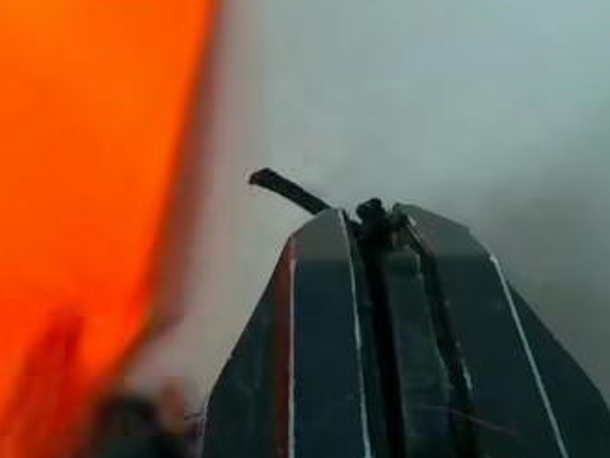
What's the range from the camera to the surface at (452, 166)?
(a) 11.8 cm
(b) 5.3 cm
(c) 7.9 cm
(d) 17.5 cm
a
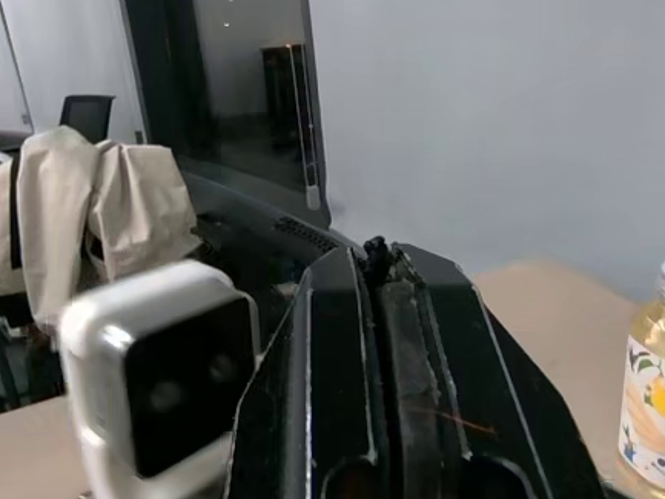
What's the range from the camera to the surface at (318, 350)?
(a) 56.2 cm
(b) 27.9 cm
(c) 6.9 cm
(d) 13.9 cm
c
